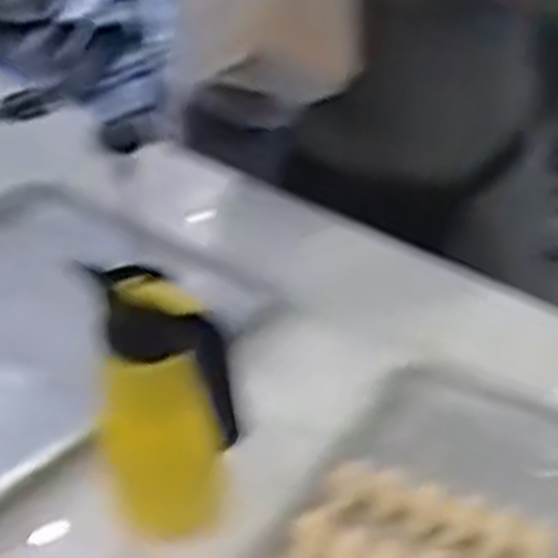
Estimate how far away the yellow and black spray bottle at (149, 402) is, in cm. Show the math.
Opposite edges: (149, 266), (178, 540)
Actual span ≈ 21.8 cm
Span in the image = √((178 - 149)² + (540 - 266)²) = 276 px
Focal length ≈ 1090 px
Distance = focal length · actual span / span in the image = 1090 · 21.8 / 276 = 86.1 cm
